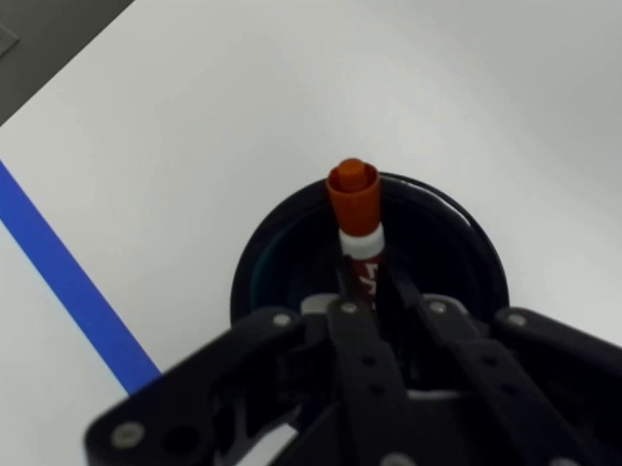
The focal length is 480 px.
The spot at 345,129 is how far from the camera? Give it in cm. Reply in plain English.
Maybe 27.6 cm.

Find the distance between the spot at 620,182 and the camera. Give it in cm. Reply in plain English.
26.0 cm or so.

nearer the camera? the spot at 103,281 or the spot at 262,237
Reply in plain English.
The spot at 262,237.

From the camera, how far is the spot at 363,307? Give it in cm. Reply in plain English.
Close to 12.9 cm.

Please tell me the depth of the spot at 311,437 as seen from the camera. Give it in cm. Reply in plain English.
Depth: 8.6 cm.

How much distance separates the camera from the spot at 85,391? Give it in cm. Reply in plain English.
Close to 27.0 cm.

